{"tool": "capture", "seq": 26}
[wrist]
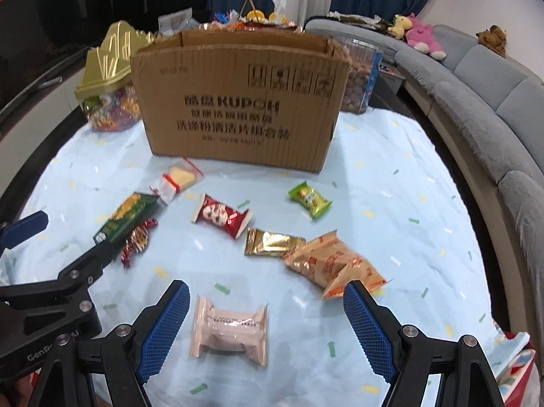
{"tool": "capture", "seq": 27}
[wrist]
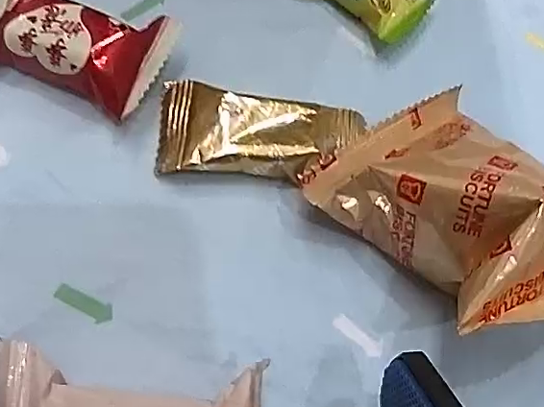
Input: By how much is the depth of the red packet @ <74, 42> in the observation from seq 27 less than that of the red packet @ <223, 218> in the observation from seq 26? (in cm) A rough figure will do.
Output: 7 cm
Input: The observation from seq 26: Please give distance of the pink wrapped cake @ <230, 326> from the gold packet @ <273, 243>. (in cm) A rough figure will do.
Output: 9 cm
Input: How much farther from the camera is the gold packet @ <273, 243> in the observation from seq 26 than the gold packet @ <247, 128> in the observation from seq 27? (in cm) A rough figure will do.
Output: 6 cm
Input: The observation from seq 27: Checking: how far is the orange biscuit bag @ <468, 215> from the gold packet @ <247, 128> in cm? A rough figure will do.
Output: 6 cm
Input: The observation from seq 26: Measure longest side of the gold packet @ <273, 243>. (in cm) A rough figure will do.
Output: 5 cm
